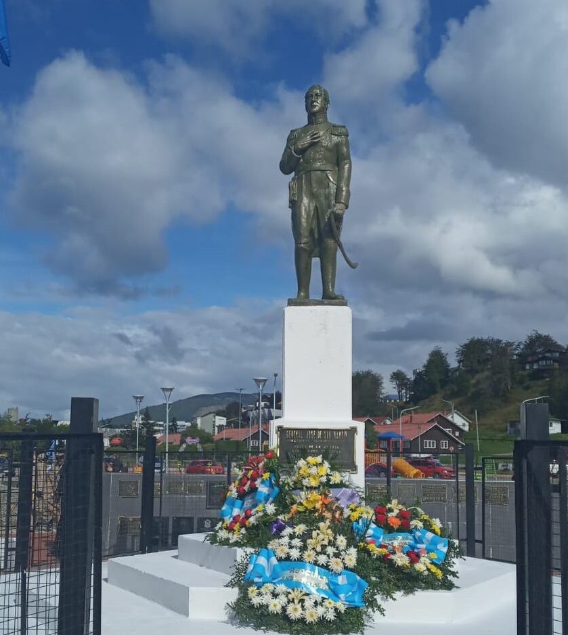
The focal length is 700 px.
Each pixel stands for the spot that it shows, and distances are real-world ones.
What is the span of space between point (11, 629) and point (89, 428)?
92.1 inches

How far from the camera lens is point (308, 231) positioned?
28.6ft

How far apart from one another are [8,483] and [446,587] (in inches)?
161

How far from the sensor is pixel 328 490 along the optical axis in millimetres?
6501

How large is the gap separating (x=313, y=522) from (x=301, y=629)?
3.04ft

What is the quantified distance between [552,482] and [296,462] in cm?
358

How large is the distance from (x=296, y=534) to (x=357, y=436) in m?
2.32

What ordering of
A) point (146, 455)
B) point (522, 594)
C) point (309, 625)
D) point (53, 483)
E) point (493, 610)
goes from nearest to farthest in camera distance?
point (522, 594) → point (53, 483) → point (309, 625) → point (493, 610) → point (146, 455)

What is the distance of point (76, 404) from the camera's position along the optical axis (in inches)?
147

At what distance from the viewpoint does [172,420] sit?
73579mm

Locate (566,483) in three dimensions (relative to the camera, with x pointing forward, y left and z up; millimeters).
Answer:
(3519, -1422, -834)

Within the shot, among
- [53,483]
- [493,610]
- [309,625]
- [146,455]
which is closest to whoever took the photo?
[53,483]

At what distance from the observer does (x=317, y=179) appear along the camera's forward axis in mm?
8691

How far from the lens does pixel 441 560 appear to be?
6.27 meters

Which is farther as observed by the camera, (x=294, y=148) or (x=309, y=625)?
(x=294, y=148)

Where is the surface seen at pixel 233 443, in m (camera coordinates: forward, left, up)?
(50.64, 3.62, -9.13)

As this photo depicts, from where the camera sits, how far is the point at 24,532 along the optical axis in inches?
163

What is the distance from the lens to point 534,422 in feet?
11.5

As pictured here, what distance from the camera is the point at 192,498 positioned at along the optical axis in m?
13.1

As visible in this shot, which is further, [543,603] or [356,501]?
[356,501]

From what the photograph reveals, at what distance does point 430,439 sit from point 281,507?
65727 mm

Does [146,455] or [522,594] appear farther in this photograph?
[146,455]

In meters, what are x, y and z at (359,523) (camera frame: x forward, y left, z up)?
(6.29, -0.67, -1.85)
